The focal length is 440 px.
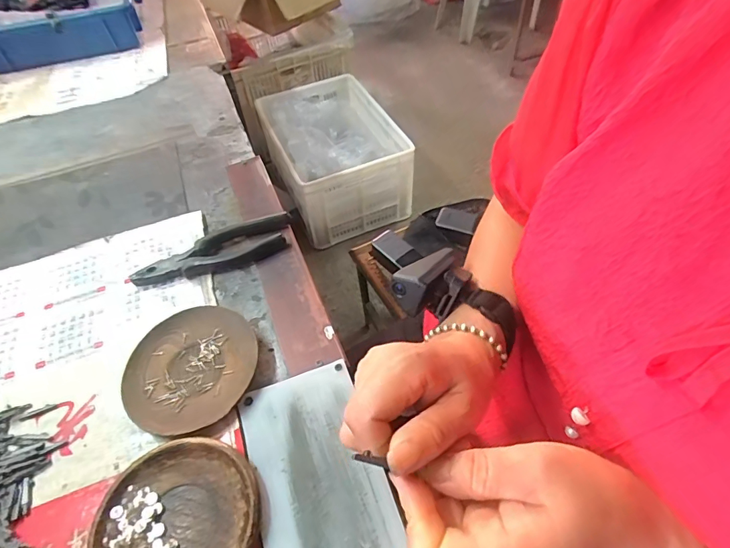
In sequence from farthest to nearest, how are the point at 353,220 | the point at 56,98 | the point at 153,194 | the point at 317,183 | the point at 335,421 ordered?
the point at 353,220
the point at 317,183
the point at 56,98
the point at 153,194
the point at 335,421

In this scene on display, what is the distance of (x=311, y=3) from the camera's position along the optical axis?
1.487 m

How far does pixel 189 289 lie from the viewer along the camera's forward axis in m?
0.445

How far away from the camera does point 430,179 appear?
5.499 feet

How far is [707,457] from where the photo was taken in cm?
18.7

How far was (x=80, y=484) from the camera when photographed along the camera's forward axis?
0.336 m

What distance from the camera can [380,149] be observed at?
1.275 m

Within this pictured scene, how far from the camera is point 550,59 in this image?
0.263m

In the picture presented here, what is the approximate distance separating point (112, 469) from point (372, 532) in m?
0.208

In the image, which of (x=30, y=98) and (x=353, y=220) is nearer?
(x=30, y=98)

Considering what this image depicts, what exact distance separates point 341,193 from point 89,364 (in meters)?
0.893

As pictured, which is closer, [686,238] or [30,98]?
[686,238]

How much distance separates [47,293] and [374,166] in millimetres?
879

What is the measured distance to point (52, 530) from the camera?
31.7 cm

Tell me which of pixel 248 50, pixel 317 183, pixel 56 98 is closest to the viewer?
pixel 56 98

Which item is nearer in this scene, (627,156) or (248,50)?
(627,156)

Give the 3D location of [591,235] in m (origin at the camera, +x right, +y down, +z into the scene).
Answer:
(0.121, -0.021, 0.232)

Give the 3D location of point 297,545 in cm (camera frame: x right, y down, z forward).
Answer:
(-4.6, 18.3, 29.3)

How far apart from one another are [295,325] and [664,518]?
0.297 m

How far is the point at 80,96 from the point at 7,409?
1.831 ft

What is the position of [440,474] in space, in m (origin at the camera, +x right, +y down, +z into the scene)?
(0.037, 0.100, 0.216)

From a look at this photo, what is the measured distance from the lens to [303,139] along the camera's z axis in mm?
1232
